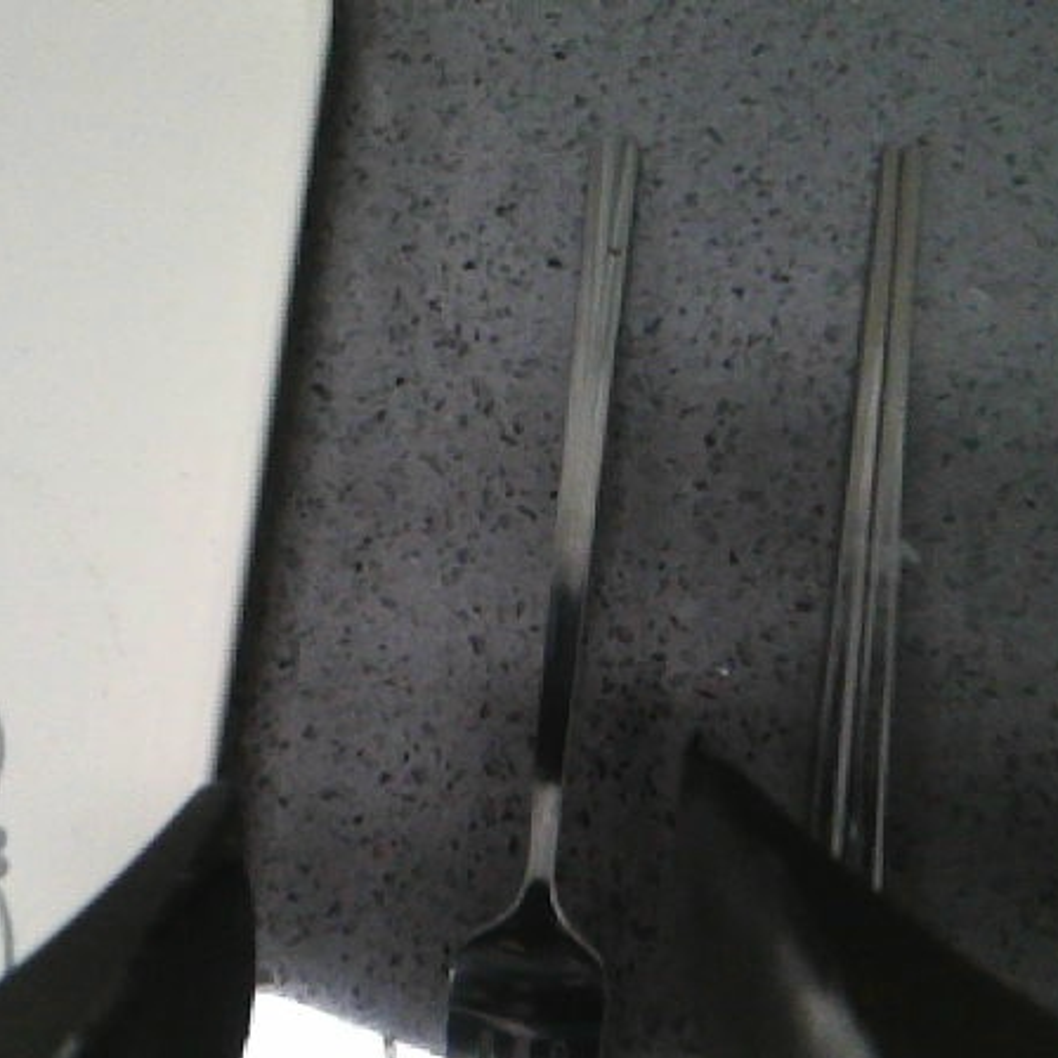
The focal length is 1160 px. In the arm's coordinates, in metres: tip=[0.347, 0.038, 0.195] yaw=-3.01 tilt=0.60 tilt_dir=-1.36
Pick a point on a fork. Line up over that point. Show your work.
Fork: pixel (525, 978)
Going straight down, the gripper lands at: (496, 841)
Gap right in the picture ≈ 0.004 m
Gap up in the picture ≈ -0.020 m
Picture right, in the arm's axes = (cos(yaw), sin(yaw)) = (cos(-3.01), sin(-3.01)) = (-0.991, -0.131)
Picture up, in the arm's axes = (-sin(yaw), cos(yaw)) = (0.131, -0.991)
Move = gap right · picture right + gap up · picture up = 0.004 · (-0.991, -0.131) + (-0.020) · (0.131, -0.991) = (-0.007, 0.019) m
New position = tip + move = (0.347, 0.038) + (-0.007, 0.019) = (0.340, 0.057) m
Length of the move = √((-0.007)² + 0.019²) = 0.02025 m
Lined up to begin with (within 0.02 m)? 0.02025 ≥ 0.02, so no
